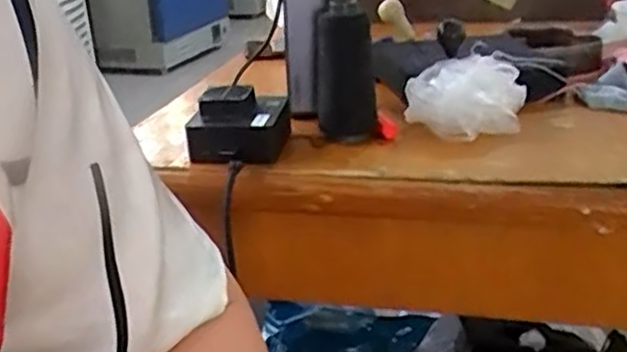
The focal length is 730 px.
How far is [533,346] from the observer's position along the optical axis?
0.87 metres

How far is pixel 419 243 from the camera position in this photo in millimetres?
547

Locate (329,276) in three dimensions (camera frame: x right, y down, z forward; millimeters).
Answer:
(13, 79, 574)

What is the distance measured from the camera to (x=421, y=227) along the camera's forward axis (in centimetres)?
53.9

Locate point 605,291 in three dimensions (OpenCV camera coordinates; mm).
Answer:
(206, 82, 517)

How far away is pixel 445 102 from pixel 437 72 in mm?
36

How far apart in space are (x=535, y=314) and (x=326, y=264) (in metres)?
0.16

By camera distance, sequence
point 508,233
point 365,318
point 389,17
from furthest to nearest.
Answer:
point 365,318
point 389,17
point 508,233

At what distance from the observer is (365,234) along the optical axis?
55.1 cm

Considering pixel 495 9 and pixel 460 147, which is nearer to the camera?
pixel 460 147

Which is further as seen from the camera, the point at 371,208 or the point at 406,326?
the point at 406,326

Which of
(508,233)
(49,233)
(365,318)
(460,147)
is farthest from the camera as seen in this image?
(365,318)

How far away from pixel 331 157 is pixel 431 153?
8.1cm

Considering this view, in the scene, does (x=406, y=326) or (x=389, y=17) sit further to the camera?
(x=406, y=326)

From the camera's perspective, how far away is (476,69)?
0.61 metres

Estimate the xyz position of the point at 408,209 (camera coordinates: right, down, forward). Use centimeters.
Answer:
(7.0, 2.5, 53.5)

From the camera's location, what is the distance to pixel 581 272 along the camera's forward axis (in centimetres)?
51.4

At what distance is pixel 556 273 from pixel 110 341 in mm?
338

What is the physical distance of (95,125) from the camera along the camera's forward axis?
0.27m

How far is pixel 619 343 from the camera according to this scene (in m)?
0.82

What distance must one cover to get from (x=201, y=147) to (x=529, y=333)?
0.49 metres

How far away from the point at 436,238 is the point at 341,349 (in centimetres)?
34.2

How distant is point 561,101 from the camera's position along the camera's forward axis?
0.70 meters
